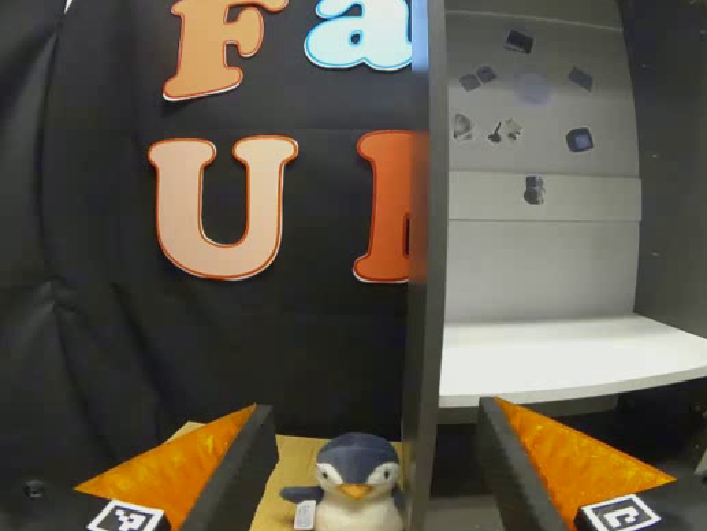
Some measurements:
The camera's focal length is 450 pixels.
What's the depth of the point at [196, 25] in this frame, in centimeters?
67.3 centimeters
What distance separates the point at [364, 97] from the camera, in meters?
0.697 meters
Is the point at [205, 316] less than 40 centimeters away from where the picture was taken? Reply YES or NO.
NO
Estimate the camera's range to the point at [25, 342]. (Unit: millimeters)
714 millimeters
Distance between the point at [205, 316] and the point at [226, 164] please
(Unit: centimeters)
31.6 centimeters
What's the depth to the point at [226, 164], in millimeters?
737 millimeters
